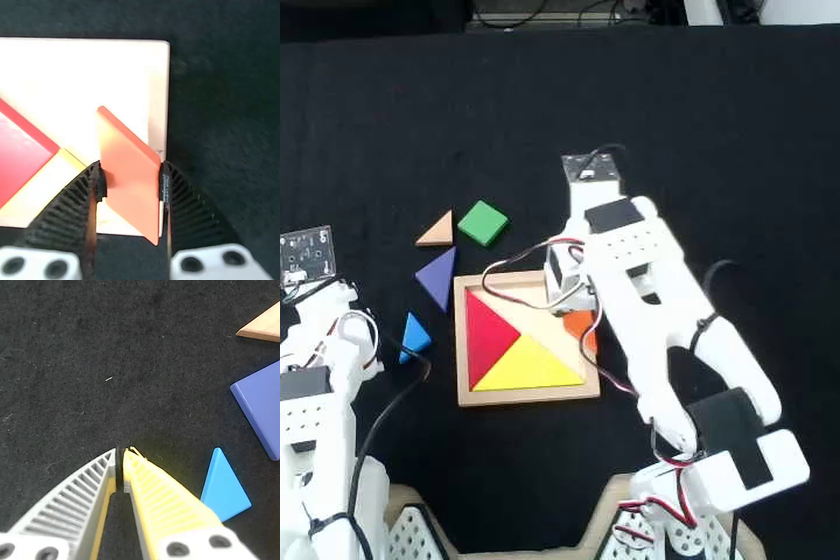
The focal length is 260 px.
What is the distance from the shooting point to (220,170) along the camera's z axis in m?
0.161

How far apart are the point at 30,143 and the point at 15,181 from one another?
1.18 inches

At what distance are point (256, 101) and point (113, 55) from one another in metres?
0.079

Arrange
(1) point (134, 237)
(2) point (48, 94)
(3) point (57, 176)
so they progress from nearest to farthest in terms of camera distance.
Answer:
(2) point (48, 94) → (3) point (57, 176) → (1) point (134, 237)

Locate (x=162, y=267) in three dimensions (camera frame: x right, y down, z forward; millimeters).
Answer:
(17, 97, 203)

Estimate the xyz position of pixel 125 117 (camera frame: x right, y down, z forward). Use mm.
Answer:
(-8, -12, 147)

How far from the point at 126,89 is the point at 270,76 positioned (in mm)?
74

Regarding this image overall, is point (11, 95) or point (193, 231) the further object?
point (11, 95)

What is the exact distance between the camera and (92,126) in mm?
151

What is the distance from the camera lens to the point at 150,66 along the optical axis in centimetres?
13.0

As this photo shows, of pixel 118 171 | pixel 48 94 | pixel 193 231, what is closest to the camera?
pixel 193 231

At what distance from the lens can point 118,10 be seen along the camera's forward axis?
4.91 inches

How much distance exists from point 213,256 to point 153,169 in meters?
0.047

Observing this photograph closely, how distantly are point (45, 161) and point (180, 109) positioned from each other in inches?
3.30

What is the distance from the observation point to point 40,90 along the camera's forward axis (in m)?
0.143

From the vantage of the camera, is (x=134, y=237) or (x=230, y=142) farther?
(x=134, y=237)

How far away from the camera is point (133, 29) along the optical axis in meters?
0.128

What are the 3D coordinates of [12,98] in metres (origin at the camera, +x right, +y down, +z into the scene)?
(-0.069, -0.023, 0.146)

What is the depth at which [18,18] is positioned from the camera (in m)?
0.130

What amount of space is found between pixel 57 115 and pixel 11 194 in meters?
0.063

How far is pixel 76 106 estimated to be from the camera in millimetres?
146

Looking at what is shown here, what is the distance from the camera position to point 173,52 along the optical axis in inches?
5.18

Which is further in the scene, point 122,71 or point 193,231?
point 122,71
